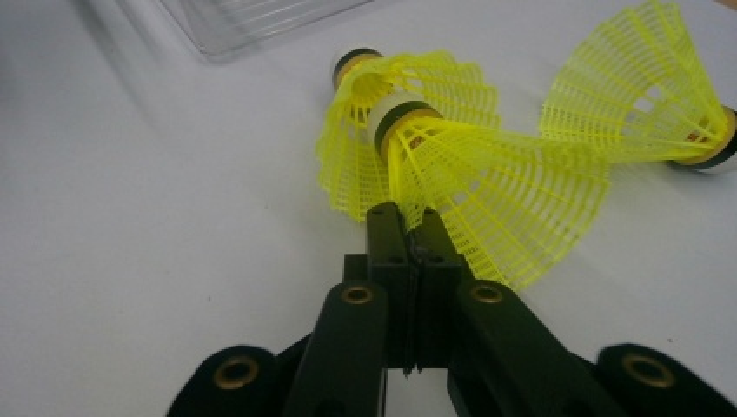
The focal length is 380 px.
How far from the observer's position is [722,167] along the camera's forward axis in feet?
0.515

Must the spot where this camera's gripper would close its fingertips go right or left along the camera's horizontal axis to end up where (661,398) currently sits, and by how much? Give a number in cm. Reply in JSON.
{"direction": "right", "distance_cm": 3.0}

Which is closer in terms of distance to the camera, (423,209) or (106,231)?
(423,209)

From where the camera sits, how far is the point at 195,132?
16.6 cm

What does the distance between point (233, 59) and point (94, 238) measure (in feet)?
0.354

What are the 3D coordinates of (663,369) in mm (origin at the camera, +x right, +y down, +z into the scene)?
(43, 23, 54)

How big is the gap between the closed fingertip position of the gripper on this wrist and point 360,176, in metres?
0.038

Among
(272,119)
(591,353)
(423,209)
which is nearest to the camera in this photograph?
(423,209)

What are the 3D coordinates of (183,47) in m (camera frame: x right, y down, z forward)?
(-0.096, -0.084, 0.195)

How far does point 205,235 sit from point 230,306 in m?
0.030

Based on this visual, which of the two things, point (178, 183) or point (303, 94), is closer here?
point (178, 183)

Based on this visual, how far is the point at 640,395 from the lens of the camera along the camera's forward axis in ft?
0.164

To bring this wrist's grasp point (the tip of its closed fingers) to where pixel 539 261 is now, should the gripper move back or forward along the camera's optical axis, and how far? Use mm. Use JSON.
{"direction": "forward", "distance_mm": 22}

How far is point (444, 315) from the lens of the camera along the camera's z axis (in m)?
0.076

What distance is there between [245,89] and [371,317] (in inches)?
5.99

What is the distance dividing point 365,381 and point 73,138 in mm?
175

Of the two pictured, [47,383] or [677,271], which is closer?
[47,383]

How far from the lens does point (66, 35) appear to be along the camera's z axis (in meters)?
0.194

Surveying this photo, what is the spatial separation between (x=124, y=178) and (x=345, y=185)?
90 millimetres

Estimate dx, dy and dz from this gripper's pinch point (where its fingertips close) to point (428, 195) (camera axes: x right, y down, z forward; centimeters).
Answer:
(1.0, -1.1, 0.4)

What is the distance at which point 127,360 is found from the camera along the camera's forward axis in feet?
0.382

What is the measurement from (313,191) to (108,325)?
0.083m

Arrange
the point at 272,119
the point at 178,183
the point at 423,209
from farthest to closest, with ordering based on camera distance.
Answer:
1. the point at 272,119
2. the point at 178,183
3. the point at 423,209

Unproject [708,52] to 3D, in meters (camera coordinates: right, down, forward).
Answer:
(0.199, -0.091, 0.220)

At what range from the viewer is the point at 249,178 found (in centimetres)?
15.5

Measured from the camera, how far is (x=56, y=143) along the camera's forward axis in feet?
0.519

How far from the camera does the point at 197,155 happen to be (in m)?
0.160
